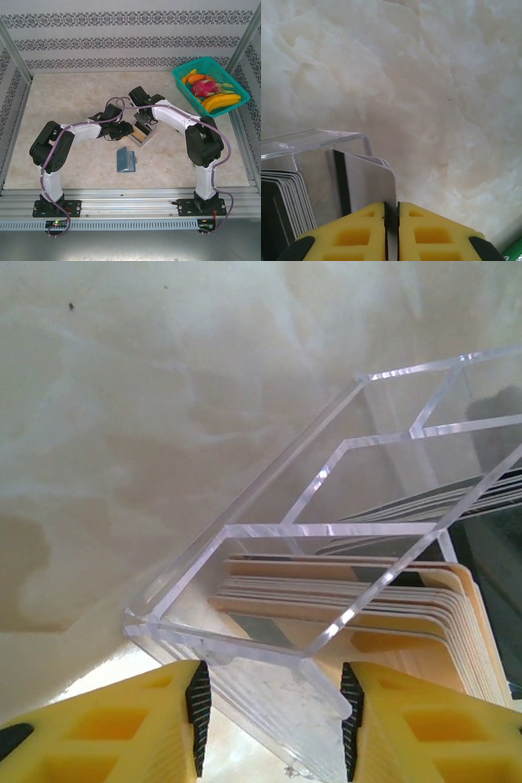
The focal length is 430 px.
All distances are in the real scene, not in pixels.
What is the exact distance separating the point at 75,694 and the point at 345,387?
106mm

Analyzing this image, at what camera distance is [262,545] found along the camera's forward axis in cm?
11.5

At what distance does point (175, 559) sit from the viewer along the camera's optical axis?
10.4cm

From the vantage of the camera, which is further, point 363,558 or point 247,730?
point 247,730

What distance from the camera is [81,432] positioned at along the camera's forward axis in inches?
3.33

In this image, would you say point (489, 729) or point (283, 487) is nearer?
point (489, 729)

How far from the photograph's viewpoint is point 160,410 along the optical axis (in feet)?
0.306

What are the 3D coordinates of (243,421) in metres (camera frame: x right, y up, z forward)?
(-0.004, 0.025, 0.106)

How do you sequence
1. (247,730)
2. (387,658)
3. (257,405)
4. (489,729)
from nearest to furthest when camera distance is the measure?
1. (489,729)
2. (387,658)
3. (257,405)
4. (247,730)

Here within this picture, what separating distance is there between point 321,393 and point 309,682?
0.256 feet

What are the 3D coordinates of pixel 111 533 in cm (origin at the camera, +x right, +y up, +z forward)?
(-3.2, -0.2, 9.3)

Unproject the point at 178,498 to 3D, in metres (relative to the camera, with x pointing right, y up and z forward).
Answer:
(-0.019, 0.005, 0.101)

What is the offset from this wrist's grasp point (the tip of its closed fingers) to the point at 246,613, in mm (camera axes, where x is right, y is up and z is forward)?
(-7, 13, 11)

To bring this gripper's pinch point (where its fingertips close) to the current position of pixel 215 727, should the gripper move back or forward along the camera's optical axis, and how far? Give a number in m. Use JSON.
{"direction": "forward", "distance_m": 0.031}

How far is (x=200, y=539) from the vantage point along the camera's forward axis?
0.350 ft

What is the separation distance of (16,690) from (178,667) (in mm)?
35

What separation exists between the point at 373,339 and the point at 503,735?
108 millimetres

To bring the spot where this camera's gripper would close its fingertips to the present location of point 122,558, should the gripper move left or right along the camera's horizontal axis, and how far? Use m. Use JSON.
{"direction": "left", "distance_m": 0.034}

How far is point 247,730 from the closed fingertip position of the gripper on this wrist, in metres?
0.045

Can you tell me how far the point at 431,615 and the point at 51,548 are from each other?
0.074 m

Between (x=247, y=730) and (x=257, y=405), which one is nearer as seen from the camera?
(x=257, y=405)

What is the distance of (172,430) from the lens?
96mm

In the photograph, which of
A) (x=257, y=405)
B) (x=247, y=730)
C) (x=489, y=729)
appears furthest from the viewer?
(x=247, y=730)

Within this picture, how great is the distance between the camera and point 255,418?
0.355ft

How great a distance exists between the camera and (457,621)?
0.078 m

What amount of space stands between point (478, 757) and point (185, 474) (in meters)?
0.077

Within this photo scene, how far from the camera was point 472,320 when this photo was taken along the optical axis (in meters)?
0.153
